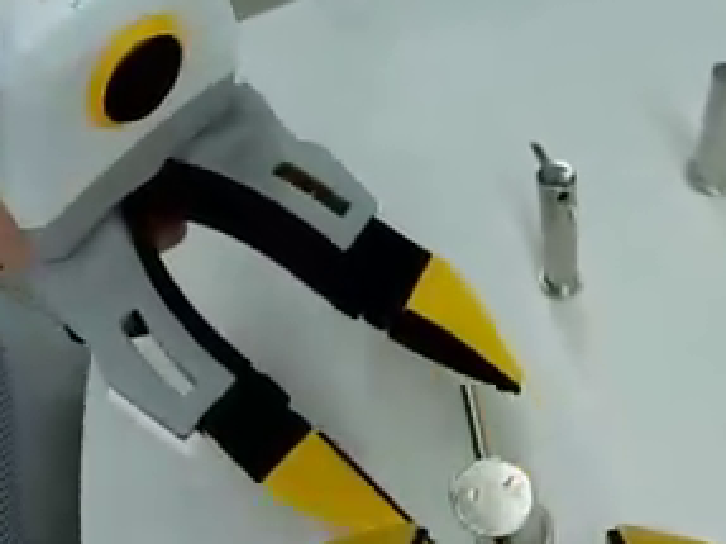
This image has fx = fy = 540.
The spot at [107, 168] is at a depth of 12.0 cm.
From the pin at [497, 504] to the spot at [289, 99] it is 31.5 cm.
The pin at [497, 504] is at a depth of 11.0 cm.
